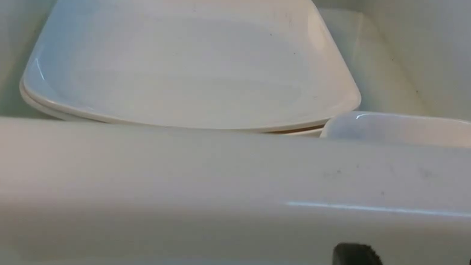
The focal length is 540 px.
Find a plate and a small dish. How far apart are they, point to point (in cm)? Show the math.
Plate: pixel (157, 55), depth ~ 42.2 cm
Small dish: pixel (367, 126), depth ~ 30.8 cm
Difference across the image ~ 14.4 cm
Depth difference = 42.2 - 30.8 = 11.4 cm
Straight-line distance = sqrt(difference across the image**2 + depth difference**2) = sqrt(14.4**2 + 11.4**2) = 18.4 cm
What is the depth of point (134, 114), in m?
0.363
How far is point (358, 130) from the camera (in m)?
0.306
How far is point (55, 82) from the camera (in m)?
0.369
